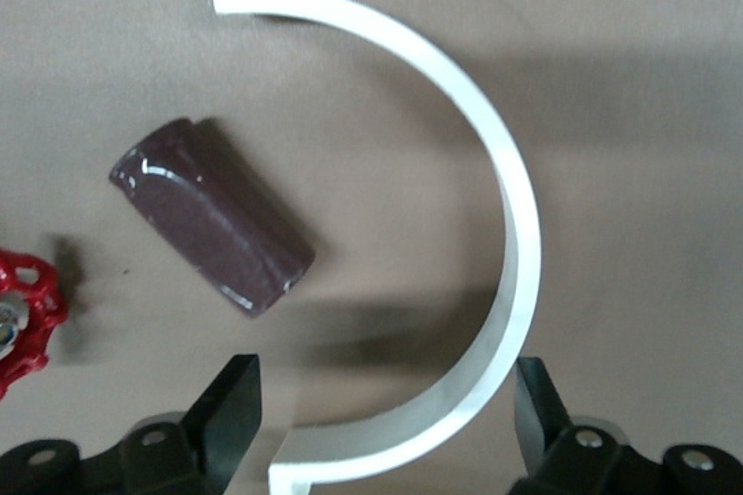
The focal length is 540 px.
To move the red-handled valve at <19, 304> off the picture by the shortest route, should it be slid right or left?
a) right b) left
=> b) left
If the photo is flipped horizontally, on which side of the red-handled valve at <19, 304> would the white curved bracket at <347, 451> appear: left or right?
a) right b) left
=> b) left
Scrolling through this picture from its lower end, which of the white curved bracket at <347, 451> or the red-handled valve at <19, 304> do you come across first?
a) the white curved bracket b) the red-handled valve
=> a) the white curved bracket
